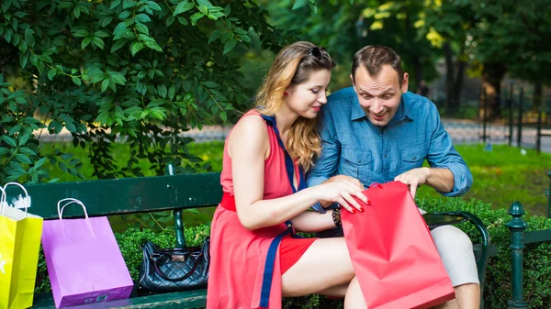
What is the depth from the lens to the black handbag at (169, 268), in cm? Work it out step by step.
Edge pixels: (140, 266), (208, 266)
Physical span across the line of sight ≈ 31.1 cm
Span in the image = 208 − 140 = 68 px
Focal length ≈ 700 px
Distance from the camera = focal length × physical span / span in the image = 700 × 31.1 / 68 = 320.1 cm
